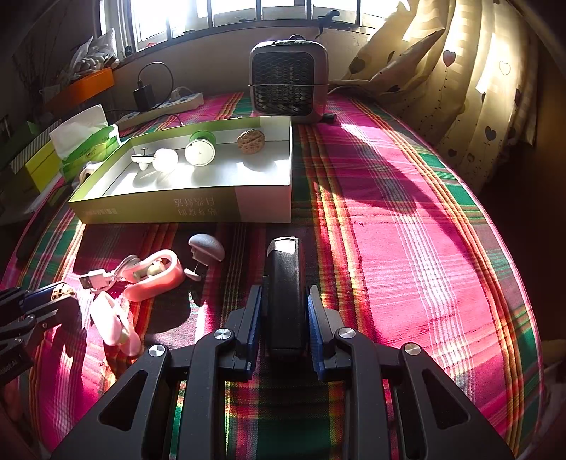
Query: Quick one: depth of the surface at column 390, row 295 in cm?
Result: Approximately 12.5 centimetres.
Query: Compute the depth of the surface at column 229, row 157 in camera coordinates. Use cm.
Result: Approximately 23.1 centimetres.
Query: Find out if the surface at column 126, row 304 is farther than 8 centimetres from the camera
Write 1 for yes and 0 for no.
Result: 1
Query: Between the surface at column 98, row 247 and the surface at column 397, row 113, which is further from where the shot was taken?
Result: The surface at column 397, row 113.
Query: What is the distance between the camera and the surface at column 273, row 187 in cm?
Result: Approximately 13.8 centimetres.
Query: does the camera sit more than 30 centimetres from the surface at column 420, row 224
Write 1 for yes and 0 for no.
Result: 0
